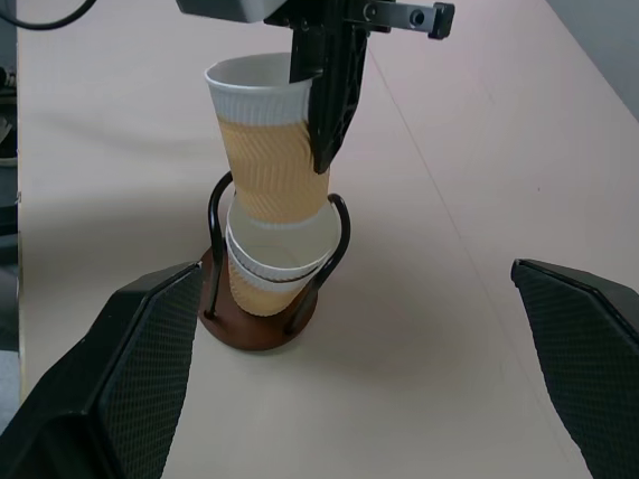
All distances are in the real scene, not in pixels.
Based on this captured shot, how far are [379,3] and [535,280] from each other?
0.432 feet

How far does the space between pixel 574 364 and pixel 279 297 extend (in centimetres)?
24.0

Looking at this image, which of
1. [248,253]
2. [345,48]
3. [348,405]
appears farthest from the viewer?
[348,405]

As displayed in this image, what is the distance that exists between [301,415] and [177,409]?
0.883 feet

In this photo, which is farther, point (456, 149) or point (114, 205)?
point (456, 149)

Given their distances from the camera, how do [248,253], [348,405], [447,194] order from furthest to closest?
[447,194] > [348,405] > [248,253]

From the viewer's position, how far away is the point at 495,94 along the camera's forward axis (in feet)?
1.864

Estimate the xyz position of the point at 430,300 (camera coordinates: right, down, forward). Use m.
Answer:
(0.102, 0.056, 0.407)

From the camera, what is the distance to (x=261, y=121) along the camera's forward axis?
21.5cm

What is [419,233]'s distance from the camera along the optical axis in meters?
0.441

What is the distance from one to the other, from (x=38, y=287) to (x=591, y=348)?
362mm

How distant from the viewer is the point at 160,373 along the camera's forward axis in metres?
0.075

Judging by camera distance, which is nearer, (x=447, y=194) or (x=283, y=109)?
(x=283, y=109)

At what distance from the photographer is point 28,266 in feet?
1.093

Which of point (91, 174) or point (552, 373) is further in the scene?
point (91, 174)

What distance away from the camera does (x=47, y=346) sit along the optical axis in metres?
0.312

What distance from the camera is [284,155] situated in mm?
231

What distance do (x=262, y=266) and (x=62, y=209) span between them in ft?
0.660

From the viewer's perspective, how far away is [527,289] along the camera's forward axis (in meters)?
0.099

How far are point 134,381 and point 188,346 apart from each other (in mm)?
27

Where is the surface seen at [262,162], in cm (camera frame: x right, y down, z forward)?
(-3.0, -4.1, 23.4)

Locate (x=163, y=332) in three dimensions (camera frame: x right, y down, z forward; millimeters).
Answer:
(-27, 16, 77)

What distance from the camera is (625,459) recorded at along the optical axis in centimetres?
6.8
